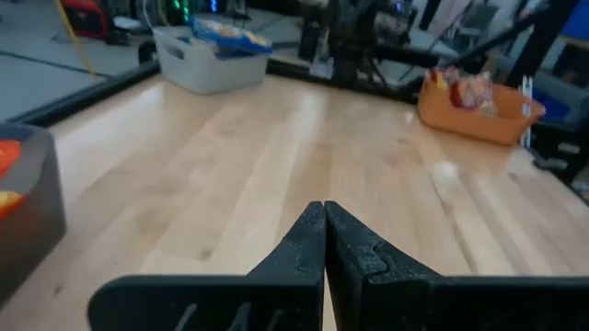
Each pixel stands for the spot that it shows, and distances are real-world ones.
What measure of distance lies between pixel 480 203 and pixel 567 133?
0.486m

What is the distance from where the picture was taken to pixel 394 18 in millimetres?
433

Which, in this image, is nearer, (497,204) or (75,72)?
(497,204)

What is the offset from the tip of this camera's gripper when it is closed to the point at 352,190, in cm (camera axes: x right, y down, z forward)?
(5.6, 0.8, 24.6)

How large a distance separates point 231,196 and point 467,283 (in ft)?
0.949

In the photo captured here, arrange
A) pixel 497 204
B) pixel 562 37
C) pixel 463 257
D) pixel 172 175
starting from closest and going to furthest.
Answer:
pixel 463 257 → pixel 172 175 → pixel 497 204 → pixel 562 37

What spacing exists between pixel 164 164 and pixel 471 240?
34.7 cm

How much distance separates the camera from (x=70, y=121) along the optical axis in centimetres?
37.7

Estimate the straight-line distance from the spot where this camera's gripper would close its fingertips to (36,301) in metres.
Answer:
0.206

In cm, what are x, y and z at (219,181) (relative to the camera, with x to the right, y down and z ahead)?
(-8.5, 1.4, 32.8)

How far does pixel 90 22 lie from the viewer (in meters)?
3.285

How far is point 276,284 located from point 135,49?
4080mm

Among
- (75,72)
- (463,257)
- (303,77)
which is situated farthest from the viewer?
(75,72)

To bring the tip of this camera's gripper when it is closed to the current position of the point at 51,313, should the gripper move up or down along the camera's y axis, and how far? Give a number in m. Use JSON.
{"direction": "down", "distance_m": 0.073}

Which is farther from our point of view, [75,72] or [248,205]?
[75,72]

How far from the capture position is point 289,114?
514 millimetres

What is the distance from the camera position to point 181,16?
439.3 centimetres

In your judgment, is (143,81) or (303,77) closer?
(143,81)

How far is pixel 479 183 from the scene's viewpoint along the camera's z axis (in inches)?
16.59

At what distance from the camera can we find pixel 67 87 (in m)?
2.298

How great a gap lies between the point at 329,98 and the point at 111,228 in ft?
1.545

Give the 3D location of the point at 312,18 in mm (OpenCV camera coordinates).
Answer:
(24, -235, 466)

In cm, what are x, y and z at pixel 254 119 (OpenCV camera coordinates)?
(-6.7, -7.7, 47.3)

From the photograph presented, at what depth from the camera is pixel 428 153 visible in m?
0.478

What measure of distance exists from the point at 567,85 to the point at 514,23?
208.6 centimetres

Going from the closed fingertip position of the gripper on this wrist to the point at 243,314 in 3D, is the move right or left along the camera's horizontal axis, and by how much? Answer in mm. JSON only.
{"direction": "left", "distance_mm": 16}

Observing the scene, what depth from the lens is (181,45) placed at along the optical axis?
483 mm
